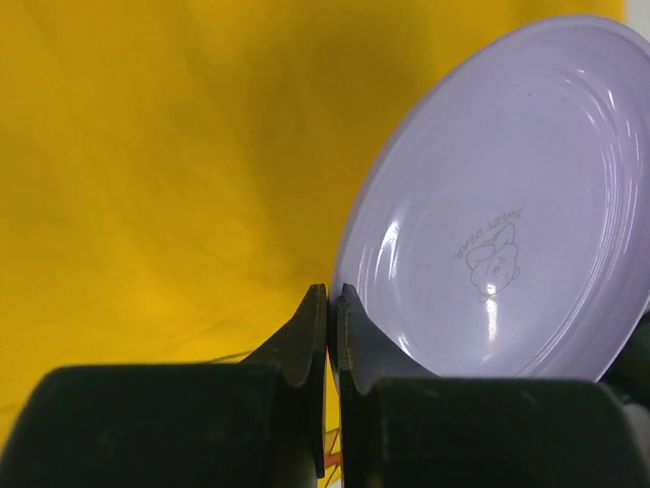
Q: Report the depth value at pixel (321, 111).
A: 23.0 centimeters
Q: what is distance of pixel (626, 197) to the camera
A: 19.7 centimeters
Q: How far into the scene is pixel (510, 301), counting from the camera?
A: 19.4 centimeters
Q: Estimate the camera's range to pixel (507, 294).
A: 19.2 centimeters
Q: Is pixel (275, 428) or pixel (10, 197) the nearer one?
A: pixel (275, 428)
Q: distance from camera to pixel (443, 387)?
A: 3.3 centimeters
